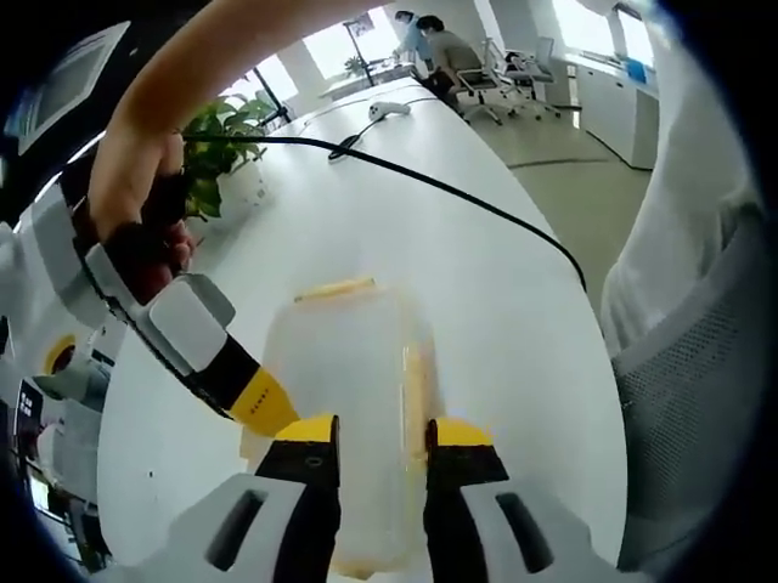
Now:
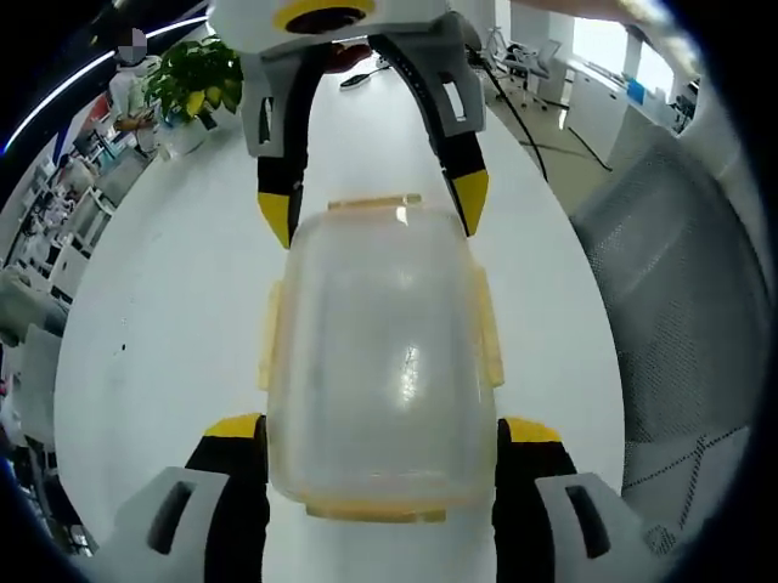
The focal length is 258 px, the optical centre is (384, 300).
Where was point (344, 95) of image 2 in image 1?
[332, 168]
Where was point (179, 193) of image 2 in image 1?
hidden
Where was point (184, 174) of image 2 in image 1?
hidden
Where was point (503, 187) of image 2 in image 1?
[523, 340]
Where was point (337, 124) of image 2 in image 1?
[316, 232]
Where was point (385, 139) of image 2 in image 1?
[366, 260]
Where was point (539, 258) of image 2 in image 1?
[553, 466]
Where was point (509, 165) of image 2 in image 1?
[534, 284]
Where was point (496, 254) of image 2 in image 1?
hidden
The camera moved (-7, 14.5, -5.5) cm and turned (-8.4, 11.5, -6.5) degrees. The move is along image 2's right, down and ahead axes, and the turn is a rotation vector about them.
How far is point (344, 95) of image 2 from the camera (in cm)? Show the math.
Match in image 1: (332, 168)
Lens distortion: too large to triangulate
Depth ≈ 45.8 cm
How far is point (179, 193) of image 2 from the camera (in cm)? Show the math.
Match in image 1: hidden, so can't triangulate
Depth ≈ 36.9 cm
